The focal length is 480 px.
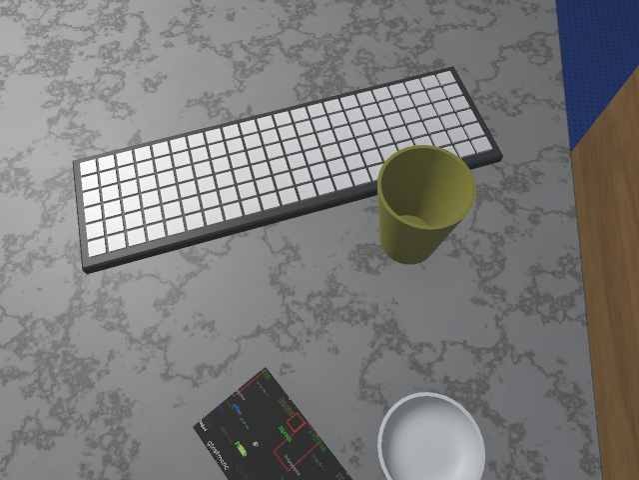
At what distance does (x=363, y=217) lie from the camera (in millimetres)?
482

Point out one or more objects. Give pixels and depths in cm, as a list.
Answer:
- cup (421, 199): 45.2 cm
- keyboard (267, 167): 49.0 cm
- bowl (430, 440): 39.0 cm

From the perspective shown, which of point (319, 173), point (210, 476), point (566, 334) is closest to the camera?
point (210, 476)

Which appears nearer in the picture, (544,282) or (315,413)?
(315,413)

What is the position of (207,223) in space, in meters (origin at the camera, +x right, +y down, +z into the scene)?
(-0.109, -0.016, 0.464)

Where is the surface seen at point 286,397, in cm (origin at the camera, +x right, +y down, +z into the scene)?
(-2.4, 11.3, 34.1)

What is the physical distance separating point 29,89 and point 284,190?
0.344 metres

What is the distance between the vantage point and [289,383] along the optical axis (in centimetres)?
41.5

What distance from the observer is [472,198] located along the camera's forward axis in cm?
37.3

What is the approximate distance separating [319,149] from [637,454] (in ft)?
2.031

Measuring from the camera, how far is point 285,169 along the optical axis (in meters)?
0.488

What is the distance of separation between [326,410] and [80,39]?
21.05 inches

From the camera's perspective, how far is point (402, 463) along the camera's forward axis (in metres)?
0.383

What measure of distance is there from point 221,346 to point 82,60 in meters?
0.402

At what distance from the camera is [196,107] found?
54.6cm

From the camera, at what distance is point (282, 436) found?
33.1 centimetres

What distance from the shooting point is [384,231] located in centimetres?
41.7

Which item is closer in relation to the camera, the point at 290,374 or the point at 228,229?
the point at 290,374
